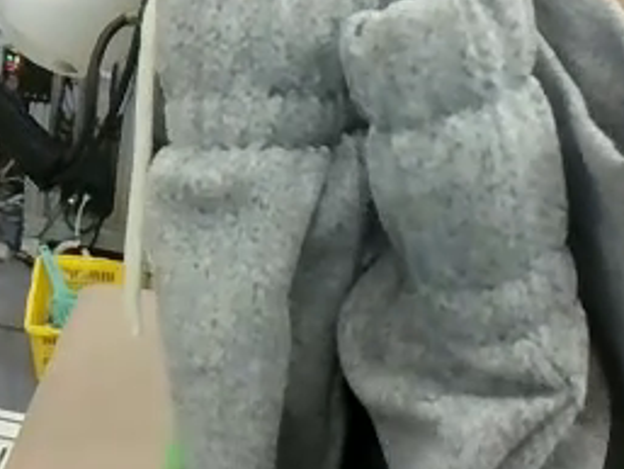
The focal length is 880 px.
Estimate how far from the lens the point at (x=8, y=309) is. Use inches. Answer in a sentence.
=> From the lens, the point at (x=8, y=309) is about 90.1 inches away.
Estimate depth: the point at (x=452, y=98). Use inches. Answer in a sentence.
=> Along the camera's viewing axis, the point at (x=452, y=98) is 4.0 inches out.
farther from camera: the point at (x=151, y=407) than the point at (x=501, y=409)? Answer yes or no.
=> Yes
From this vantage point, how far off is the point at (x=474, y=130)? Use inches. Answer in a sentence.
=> The z-distance from the camera to the point at (x=474, y=130) is 4.0 inches.
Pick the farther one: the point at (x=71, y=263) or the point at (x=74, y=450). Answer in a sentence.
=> Of the two, the point at (x=71, y=263) and the point at (x=74, y=450), the farther is the point at (x=71, y=263).
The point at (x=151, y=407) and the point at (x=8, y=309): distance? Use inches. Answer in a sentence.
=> In the real scene, the point at (x=151, y=407) and the point at (x=8, y=309) are separated by 65.6 inches, point to point.
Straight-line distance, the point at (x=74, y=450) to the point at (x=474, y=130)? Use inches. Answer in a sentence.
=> The point at (x=74, y=450) and the point at (x=474, y=130) sit about 26.0 inches from each other.
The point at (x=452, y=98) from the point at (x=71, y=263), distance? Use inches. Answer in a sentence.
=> The real-world distance between the point at (x=452, y=98) and the point at (x=71, y=263) is approximately 83.3 inches.
